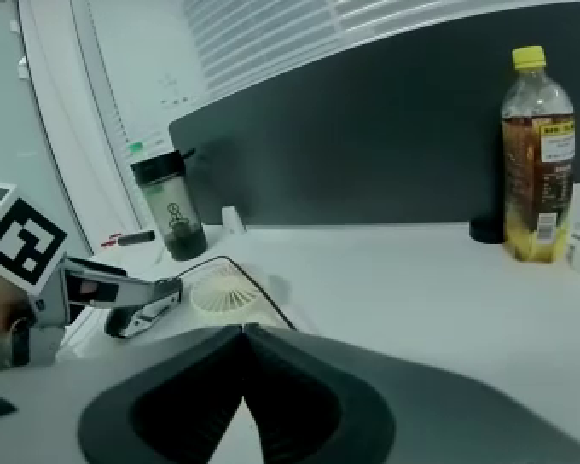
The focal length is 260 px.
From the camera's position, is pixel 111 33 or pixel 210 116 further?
pixel 111 33

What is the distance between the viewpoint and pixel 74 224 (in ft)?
4.050

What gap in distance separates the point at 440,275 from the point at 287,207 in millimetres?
248

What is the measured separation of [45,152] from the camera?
103.7 cm

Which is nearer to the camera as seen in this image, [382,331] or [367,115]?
[382,331]

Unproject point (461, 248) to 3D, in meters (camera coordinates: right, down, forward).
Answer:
(0.207, 0.023, 0.295)

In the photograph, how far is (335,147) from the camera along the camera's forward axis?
34.3 centimetres

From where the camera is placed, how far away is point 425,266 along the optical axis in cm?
28.6

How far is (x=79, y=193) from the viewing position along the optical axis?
1400 millimetres

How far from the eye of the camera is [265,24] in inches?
13.79

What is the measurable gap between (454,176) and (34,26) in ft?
7.851

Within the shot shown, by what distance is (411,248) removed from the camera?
12.70 inches

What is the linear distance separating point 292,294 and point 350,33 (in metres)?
0.367

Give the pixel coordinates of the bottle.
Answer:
(539, 168)

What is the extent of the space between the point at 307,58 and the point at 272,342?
406mm

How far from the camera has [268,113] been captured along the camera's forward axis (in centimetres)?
35.7

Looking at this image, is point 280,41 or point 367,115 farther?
point 280,41

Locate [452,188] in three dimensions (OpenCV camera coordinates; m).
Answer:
(0.205, -0.049, 0.304)
